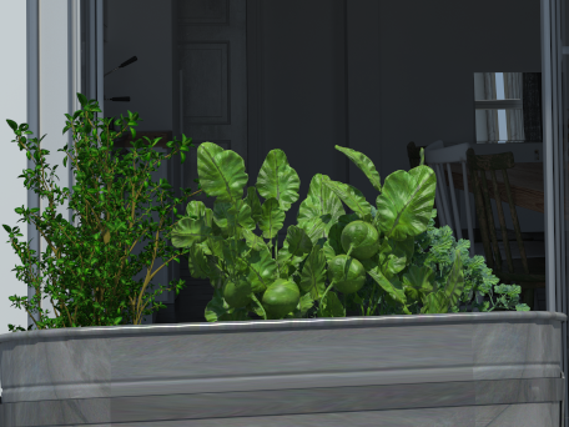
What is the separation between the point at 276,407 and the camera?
2.90 feet

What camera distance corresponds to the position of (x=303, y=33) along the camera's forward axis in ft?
25.9

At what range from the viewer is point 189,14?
25.8 feet

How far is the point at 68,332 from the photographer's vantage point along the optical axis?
876 millimetres

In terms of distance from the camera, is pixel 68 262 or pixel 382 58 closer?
pixel 68 262

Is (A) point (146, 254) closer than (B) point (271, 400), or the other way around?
(B) point (271, 400)

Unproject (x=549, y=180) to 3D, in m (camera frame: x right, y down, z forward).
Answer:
(0.66, -0.08, 2.70)

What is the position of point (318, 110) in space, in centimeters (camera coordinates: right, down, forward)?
(25, -75, 795)

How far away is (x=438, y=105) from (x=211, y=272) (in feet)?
23.5

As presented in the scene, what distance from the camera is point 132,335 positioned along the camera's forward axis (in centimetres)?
88

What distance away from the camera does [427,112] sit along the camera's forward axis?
315 inches

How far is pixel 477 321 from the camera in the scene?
2.96ft

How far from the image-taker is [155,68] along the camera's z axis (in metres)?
5.61

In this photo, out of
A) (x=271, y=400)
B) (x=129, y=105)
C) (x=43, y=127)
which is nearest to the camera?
(x=271, y=400)

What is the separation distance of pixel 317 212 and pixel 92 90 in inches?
25.1

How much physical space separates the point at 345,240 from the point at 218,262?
12cm

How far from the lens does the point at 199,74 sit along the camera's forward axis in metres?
7.91

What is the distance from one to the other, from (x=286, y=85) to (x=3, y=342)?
278 inches

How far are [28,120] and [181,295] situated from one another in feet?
13.4

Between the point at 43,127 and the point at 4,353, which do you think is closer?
the point at 4,353

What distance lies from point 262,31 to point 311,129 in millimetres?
787

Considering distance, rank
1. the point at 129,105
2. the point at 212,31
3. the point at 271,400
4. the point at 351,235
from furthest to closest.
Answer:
the point at 212,31, the point at 129,105, the point at 351,235, the point at 271,400

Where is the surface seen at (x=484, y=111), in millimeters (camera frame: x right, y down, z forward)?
(1474, -745, 8003)
